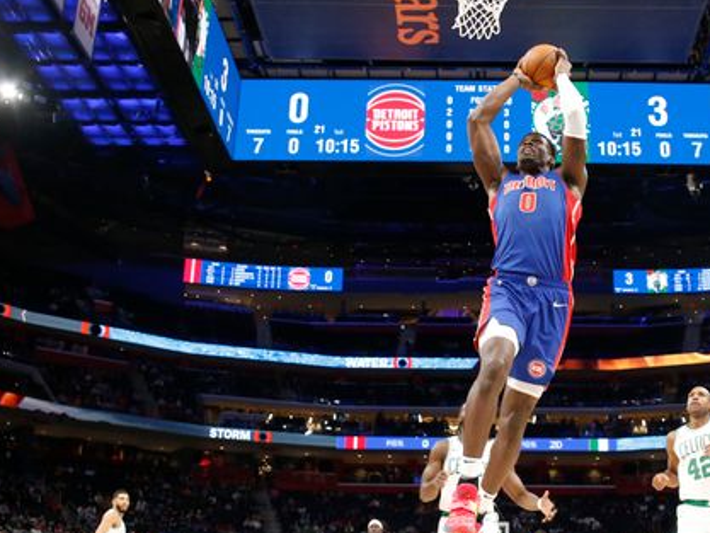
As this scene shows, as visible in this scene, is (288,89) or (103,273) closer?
(288,89)

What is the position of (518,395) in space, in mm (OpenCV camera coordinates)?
(826, 654, 5202)

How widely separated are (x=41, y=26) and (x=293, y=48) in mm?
4535

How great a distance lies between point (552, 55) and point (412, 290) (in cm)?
3395

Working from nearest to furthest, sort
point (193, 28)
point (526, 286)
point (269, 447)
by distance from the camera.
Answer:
point (526, 286)
point (193, 28)
point (269, 447)

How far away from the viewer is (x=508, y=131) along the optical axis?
17.8 metres

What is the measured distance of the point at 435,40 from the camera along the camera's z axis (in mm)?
19429

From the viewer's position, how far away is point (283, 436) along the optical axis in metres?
36.8

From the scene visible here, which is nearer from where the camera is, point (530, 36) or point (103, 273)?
point (530, 36)

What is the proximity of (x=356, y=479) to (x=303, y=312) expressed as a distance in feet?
22.7

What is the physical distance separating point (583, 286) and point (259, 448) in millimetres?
13013

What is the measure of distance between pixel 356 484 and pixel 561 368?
9.19 metres

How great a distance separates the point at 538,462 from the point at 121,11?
91.7 feet

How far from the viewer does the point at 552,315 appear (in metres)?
5.25

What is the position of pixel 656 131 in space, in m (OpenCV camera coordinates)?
(5.31, -2.38, 17.98)

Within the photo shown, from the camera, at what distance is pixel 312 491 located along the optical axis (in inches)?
1583

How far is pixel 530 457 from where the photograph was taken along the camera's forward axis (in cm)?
3797

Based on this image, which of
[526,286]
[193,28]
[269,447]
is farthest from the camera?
[269,447]

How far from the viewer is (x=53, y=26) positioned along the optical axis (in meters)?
19.4

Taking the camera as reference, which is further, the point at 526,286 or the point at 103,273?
the point at 103,273

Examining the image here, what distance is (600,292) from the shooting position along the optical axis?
36.7 m

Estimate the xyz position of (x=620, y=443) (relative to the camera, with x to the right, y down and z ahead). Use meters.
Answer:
(9.28, 6.20, 35.67)

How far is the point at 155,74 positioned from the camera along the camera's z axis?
18.3m
